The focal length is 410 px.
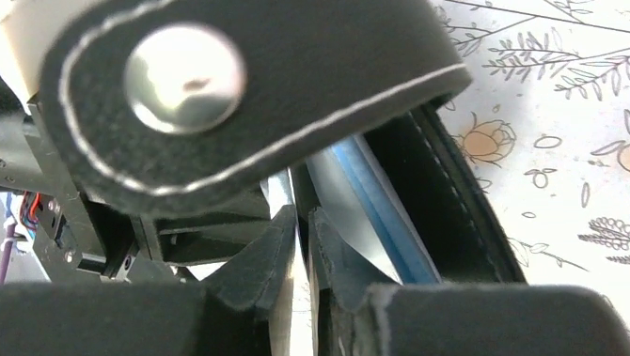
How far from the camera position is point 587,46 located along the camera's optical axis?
5.62 inches

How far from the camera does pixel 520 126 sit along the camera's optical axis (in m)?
0.155

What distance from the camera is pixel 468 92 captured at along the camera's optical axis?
0.166m

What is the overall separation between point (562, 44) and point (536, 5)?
0.74 inches

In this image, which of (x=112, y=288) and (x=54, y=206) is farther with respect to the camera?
(x=54, y=206)

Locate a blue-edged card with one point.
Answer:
(368, 205)

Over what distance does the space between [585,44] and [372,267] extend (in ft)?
0.388

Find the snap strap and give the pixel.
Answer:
[259,77]

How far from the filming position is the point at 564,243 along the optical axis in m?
0.146

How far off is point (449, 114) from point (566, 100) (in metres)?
0.042

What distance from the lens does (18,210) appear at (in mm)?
438

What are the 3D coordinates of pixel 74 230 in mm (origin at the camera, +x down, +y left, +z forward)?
(20, 89, 148)

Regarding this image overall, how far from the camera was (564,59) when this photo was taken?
0.147m

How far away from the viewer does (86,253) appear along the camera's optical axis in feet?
0.519

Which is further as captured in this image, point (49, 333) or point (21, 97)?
point (21, 97)

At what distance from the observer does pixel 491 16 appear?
16.1 cm

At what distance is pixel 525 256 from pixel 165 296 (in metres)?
0.151

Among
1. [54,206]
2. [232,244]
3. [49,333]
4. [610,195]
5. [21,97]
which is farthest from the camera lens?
[54,206]

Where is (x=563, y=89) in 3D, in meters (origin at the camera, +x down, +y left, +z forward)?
(-0.032, -0.090, 0.147)
